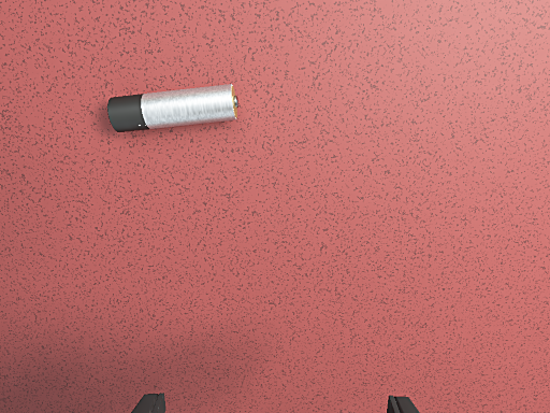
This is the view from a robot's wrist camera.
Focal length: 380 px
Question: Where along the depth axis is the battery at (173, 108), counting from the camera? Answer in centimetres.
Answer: About 15.0 centimetres

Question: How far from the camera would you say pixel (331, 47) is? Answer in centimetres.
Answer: About 15.6 centimetres

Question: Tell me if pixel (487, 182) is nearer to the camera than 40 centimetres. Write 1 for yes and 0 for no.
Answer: 1

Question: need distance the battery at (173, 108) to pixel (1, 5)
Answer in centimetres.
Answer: About 7.8 centimetres

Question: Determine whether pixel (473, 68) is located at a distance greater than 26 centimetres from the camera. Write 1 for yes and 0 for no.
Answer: 0

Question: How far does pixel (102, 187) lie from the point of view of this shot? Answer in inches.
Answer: About 7.0 inches

